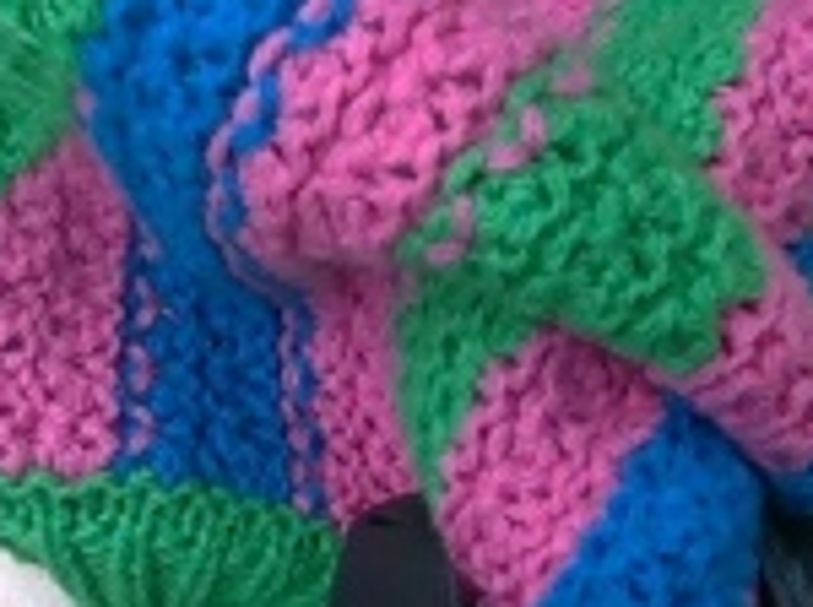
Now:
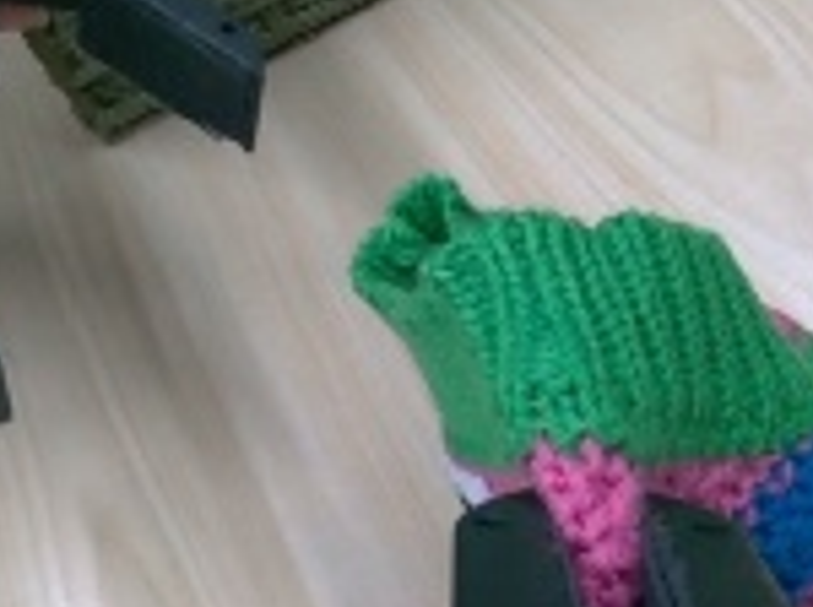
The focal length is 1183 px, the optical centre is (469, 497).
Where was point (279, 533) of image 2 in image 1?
out of view
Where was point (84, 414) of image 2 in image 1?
out of view
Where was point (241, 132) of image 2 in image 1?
out of view
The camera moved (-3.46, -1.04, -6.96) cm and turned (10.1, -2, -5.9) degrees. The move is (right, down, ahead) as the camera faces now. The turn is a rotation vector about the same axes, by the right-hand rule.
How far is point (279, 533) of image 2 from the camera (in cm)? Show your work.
In image 1: out of view, so can't triangulate
Depth by eye ≈ 25.6 cm
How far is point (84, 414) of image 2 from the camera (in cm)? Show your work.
In image 1: out of view, so can't triangulate
Depth by eye ≈ 28.8 cm
